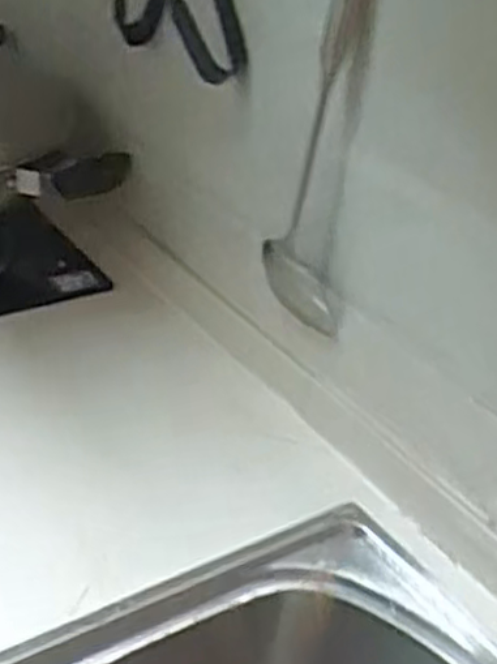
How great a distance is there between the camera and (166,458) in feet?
3.333

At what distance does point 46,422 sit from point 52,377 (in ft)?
0.175

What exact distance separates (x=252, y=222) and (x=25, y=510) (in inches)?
16.65

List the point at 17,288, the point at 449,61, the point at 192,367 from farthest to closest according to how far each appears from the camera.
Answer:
the point at 17,288
the point at 192,367
the point at 449,61

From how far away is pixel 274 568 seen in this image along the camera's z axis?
752 mm

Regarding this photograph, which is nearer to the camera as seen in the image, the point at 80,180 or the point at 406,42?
the point at 406,42

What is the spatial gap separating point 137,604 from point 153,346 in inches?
14.43

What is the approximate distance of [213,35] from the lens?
1.110m

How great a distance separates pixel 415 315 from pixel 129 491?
1.363 ft

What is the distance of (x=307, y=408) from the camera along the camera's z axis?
92.3 cm

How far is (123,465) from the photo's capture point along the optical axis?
1.026 meters

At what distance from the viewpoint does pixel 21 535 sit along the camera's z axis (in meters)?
1.055

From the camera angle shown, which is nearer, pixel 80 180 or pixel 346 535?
pixel 346 535

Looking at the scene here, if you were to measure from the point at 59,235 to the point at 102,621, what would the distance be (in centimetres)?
52.1

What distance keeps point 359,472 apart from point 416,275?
0.187 metres

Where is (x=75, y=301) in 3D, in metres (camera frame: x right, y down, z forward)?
(-0.199, -0.033, 1.068)

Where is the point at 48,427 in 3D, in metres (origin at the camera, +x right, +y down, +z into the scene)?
(-0.219, 0.105, 1.009)

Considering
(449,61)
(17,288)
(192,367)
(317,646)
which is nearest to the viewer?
(449,61)

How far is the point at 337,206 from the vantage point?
820mm

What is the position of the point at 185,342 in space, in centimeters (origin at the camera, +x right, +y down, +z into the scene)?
(-6.7, 1.2, 99.3)

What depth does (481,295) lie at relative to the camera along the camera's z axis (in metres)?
0.739

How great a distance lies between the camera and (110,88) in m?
1.071

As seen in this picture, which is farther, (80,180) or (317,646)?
(80,180)
